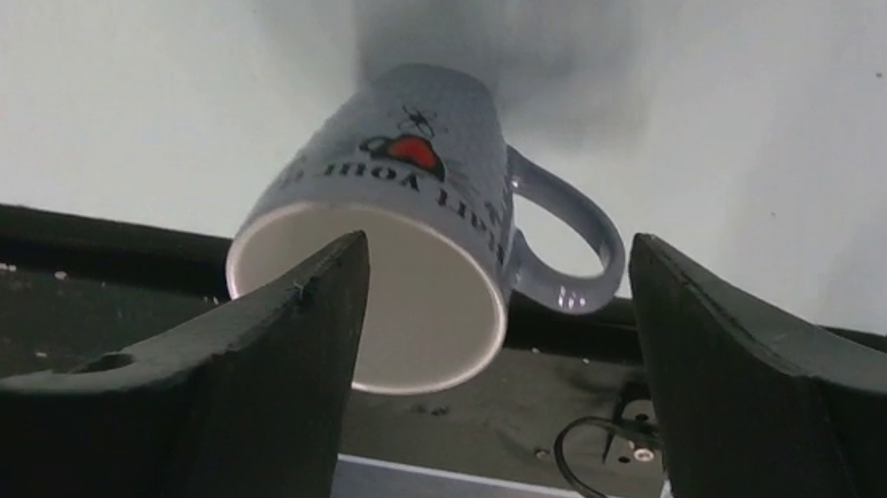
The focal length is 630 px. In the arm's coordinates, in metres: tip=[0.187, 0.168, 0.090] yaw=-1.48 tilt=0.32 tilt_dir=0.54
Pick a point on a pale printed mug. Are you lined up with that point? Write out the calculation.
Pale printed mug: pixel (412, 166)
Spot straight below the gripper: (498, 245)
Offset right in the picture ≈ -0.021 m
Offset up in the picture ≈ 0.017 m
Picture right, in the arm's axes = (cos(yaw), sin(yaw)) = (cos(-1.48), sin(-1.48)) = (0.091, -0.996)
Picture up, in the arm's axes = (-sin(yaw), cos(yaw)) = (0.996, 0.091)
Move = offset right · picture right + offset up · picture up = -0.021 · (0.091, -0.996) + 0.017 · (0.996, 0.091) = (0.015, 0.022) m
New position = tip + move = (0.187, 0.168) + (0.015, 0.022) = (0.202, 0.190) m
Distance to move = √(0.015² + 0.022²) = 0.027 m
Lined up (within 0.02 m)? 0.027 ≥ 0.02, so no
